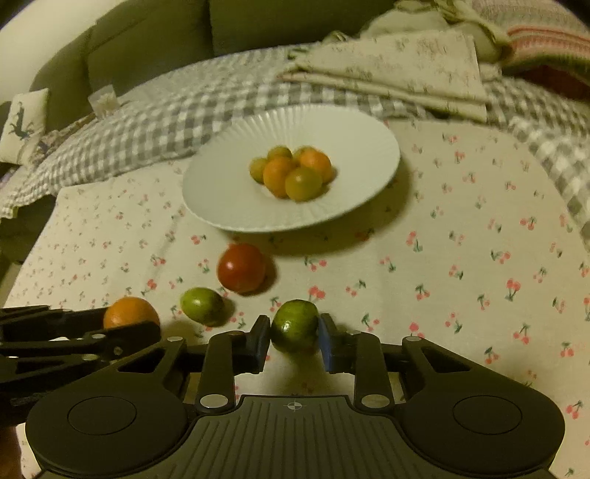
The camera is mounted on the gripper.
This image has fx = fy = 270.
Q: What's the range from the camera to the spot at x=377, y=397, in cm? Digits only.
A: 5.9
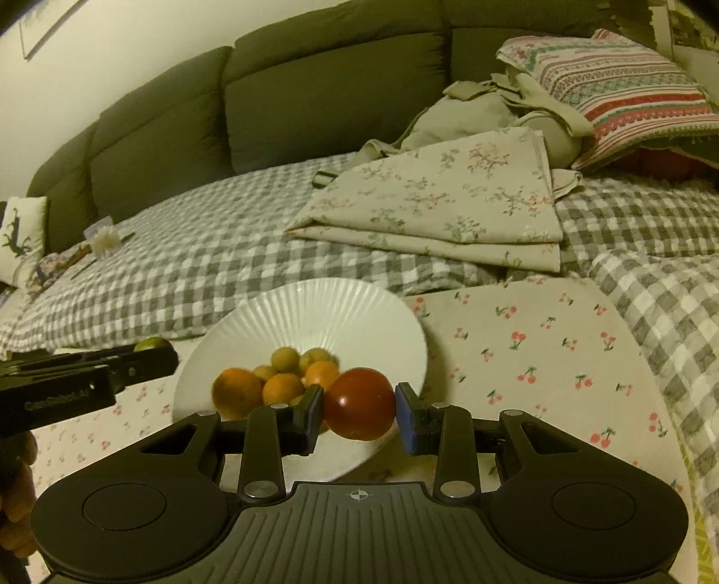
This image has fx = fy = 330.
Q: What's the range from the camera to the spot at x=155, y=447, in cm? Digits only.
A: 6.6
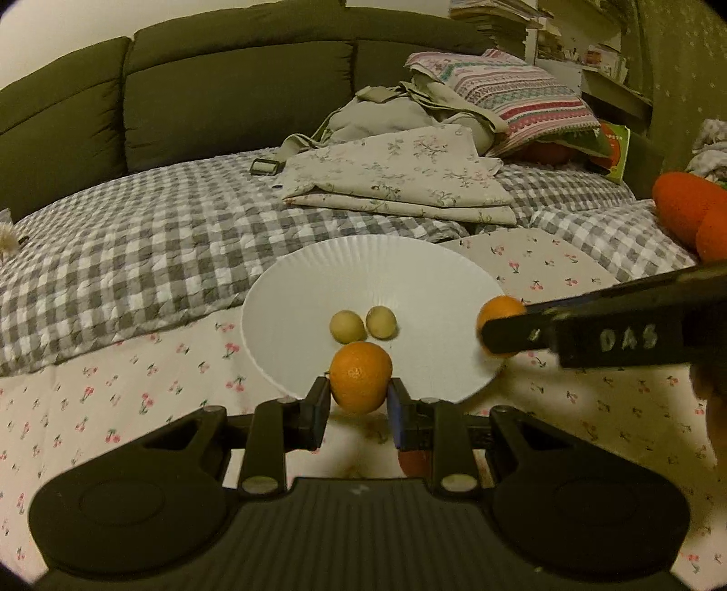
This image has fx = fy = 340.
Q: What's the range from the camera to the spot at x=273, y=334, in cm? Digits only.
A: 24.8
